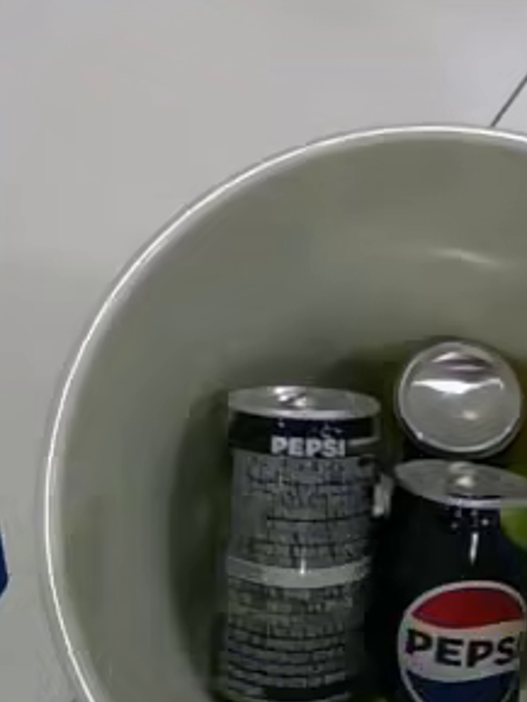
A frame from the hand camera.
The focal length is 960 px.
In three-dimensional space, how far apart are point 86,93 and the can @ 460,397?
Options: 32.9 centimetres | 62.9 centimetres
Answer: 32.9 centimetres
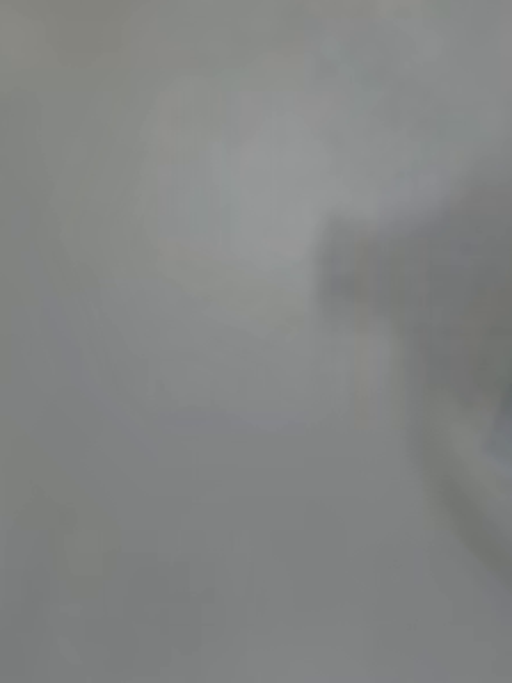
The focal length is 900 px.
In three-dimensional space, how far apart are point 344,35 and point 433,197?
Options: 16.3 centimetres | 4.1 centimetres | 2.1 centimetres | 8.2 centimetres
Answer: 8.2 centimetres
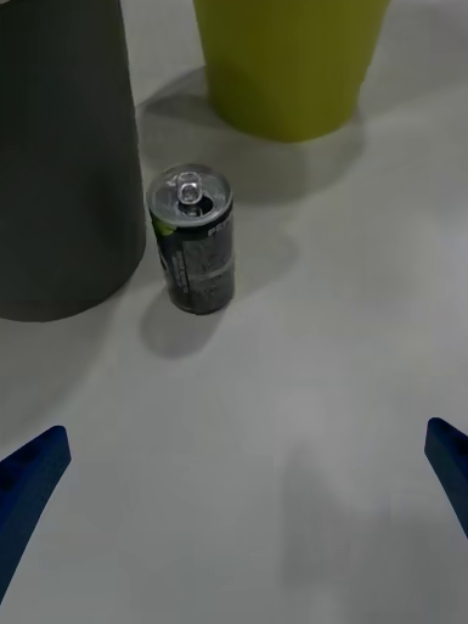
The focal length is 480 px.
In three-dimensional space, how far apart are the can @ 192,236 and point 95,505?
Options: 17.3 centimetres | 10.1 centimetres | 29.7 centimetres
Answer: 17.3 centimetres
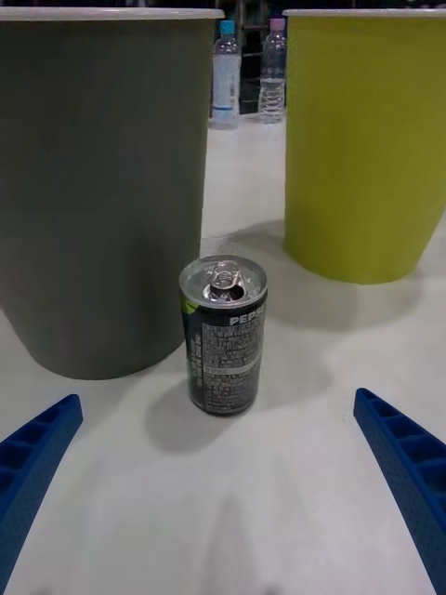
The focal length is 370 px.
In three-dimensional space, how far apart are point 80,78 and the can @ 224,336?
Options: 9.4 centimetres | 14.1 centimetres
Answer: 14.1 centimetres
